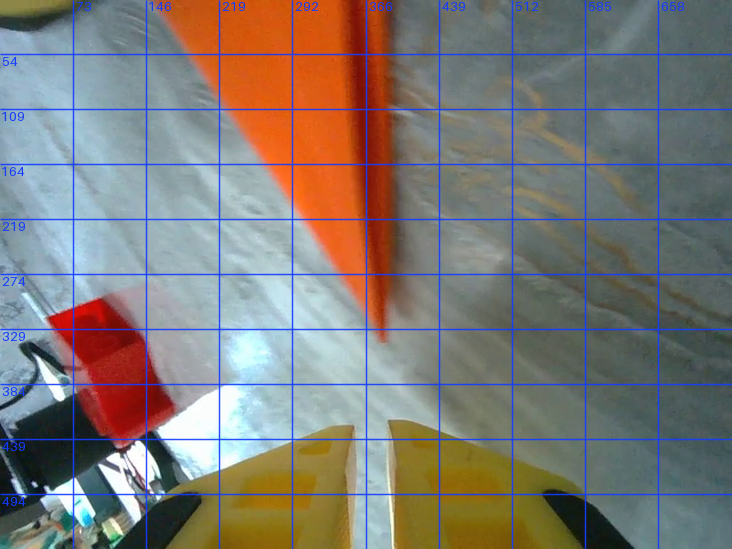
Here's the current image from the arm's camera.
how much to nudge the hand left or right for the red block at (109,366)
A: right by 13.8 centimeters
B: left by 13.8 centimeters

B

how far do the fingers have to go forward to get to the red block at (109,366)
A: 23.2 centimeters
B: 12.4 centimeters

B

